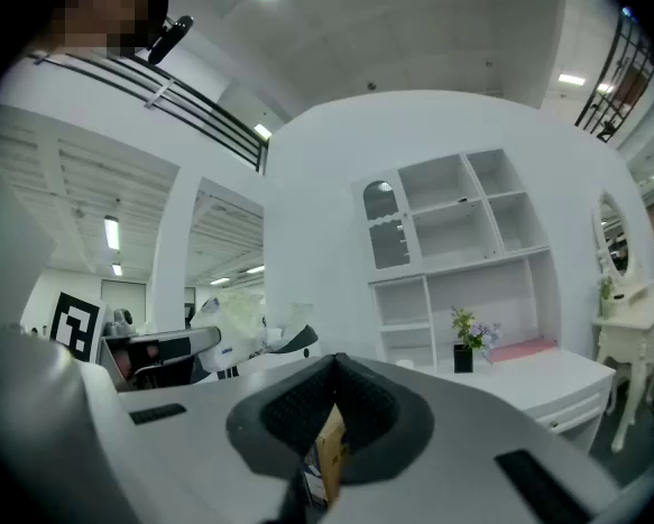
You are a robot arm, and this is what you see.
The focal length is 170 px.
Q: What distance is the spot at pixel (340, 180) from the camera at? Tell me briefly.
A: Looks like 1.38 m.
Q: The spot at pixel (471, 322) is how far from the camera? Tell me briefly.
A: Roughly 0.62 m from the viewpoint.
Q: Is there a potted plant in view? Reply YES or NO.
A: YES
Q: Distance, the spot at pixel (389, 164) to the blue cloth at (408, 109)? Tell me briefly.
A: I can't tell, because I don't see any blue cloth.
